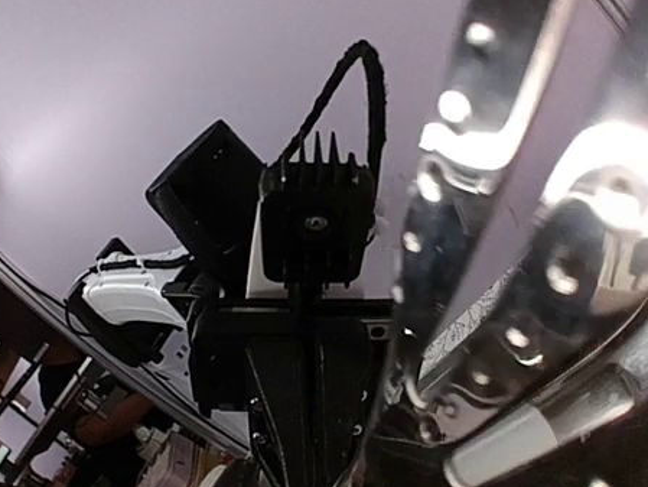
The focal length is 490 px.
Measured from the camera, pixel (22, 3) is 62.7 cm away.
From the camera's viewpoint, the closer of pixel (149, 9) and pixel (20, 213) is pixel (149, 9).
Pixel (227, 432) and pixel (315, 450) sit about 82.6 cm from each other.
Of the two, pixel (227, 432) and pixel (315, 450), the one nearest the camera is pixel (315, 450).
Comparing pixel (58, 321) and pixel (328, 279), the more distant object is pixel (58, 321).
